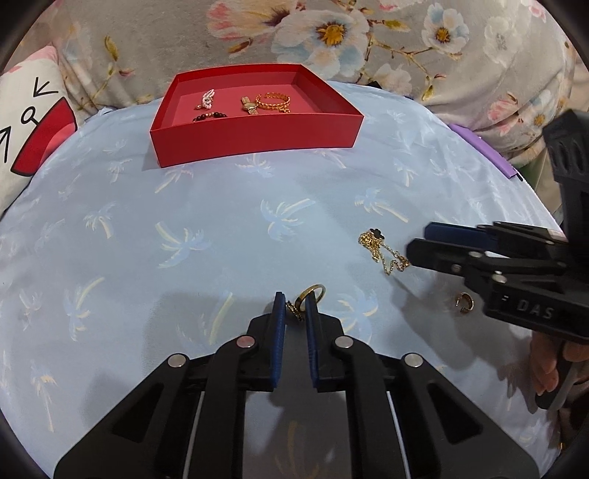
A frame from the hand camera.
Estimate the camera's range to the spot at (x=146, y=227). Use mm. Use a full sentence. The spot at (x=146, y=227) lies at roughly 153 mm from the camera.
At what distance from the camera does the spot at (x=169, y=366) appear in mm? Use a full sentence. The z-distance from the camera to the spot at (x=169, y=366) is 60 mm.
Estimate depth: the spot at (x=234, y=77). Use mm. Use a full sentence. The distance from the camera to the spot at (x=234, y=77) is 333 mm.
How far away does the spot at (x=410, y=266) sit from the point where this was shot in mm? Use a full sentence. The spot at (x=410, y=266) appears at a camera distance of 157 mm.
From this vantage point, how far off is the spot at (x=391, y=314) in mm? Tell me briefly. The scene depth at the spot at (x=391, y=314) is 130 mm.
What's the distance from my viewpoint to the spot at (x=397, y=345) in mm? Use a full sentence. The distance between the lens and the spot at (x=397, y=345) is 116 mm.
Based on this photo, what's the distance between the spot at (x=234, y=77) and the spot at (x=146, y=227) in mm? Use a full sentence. The distance from the spot at (x=234, y=77) to the spot at (x=146, y=227) is 344 mm.
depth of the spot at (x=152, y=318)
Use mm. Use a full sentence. Looking through the camera, the spot at (x=152, y=318) is about 109 mm away.
